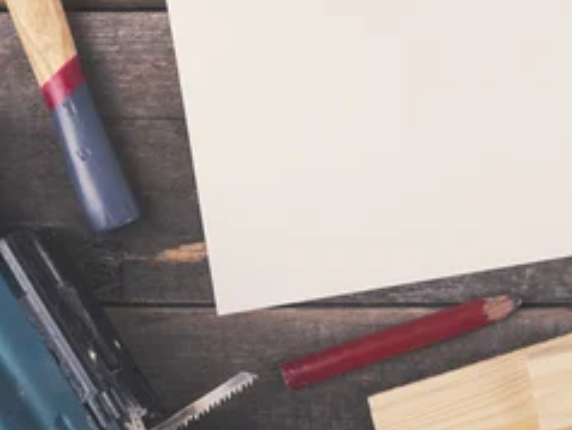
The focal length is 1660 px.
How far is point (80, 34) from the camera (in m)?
0.81
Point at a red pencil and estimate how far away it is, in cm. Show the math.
Pixel: (397, 342)
Edge pixels: (282, 378), (520, 301)
Span in pixels = sqrt((520 - 282)**2 + (378 - 301)**2) = 250 px
Real span ~ 11.9 cm
Depth = focal length * real span / span in pixels = 1660 * 11.9 / 250 = 79.0 cm
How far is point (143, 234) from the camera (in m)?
0.81
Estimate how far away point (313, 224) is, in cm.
80.3
